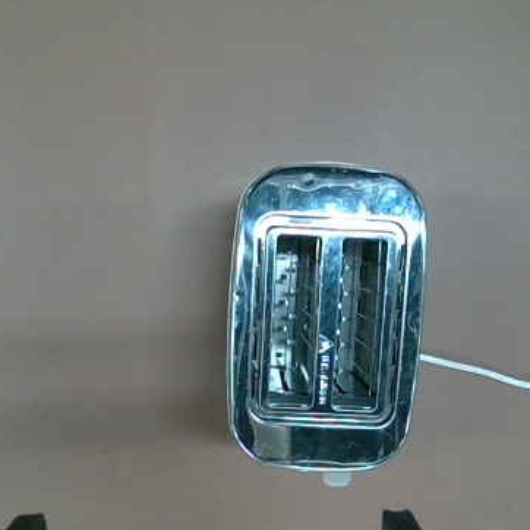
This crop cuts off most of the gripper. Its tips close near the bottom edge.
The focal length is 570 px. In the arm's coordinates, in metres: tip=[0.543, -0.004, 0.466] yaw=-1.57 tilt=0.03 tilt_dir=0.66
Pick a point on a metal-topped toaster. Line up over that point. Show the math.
Metal-topped toaster: pixel (330, 322)
Spot straight below the gripper: (241, 355)
Gap right in the image ≈ 0.072 m
Gap up in the image ≈ 0.025 m
Image right, in the arm's axes = (cos(yaw), sin(yaw)) = (cos(-1.57), sin(-1.57)) = (0.001, -1.000)
Image up, in the arm's axes = (-sin(yaw), cos(yaw)) = (1.000, 0.001)
Move = gap right × image right + gap up × image up = 0.072 × (0.001, -1.000) + 0.025 × (1.000, 0.001) = (0.025, -0.072) m
New position = tip + move = (0.543, -0.004) + (0.025, -0.072) = (0.568, -0.076) m
Distance to move = √(0.025² + (-0.072)²) = 0.076 m
Already lined up (within 0.02 m)? 0.076 ≥ 0.02, so no
